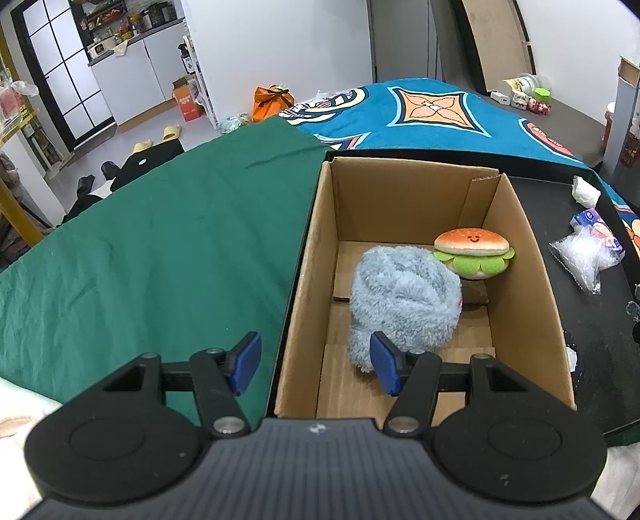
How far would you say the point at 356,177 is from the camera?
0.236 m

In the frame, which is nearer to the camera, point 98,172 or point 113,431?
point 113,431

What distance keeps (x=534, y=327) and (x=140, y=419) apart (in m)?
0.203

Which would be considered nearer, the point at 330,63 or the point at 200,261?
the point at 200,261

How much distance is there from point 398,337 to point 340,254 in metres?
0.129

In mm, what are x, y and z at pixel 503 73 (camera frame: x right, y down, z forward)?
(532, -550, 588)

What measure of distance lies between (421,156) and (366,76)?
58.89 inches

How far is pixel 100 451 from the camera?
0.040 metres

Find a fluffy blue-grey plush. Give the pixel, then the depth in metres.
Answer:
(404, 300), 0.173 metres

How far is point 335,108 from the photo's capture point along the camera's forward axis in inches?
20.45

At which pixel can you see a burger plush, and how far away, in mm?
[472, 252], 183 mm

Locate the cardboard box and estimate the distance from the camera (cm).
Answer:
(532, 280), 15.6 cm

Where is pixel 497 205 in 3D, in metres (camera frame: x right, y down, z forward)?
(0.151, -0.051, 0.212)

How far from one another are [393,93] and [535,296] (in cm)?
53.8

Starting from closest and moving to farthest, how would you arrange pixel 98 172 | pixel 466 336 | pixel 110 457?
pixel 110 457 → pixel 466 336 → pixel 98 172

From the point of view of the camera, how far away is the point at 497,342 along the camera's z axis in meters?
0.203

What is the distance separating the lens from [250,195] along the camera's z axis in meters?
0.393

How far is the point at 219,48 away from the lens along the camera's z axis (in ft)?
3.667

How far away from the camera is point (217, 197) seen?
40.4 centimetres

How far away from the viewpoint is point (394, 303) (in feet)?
0.565
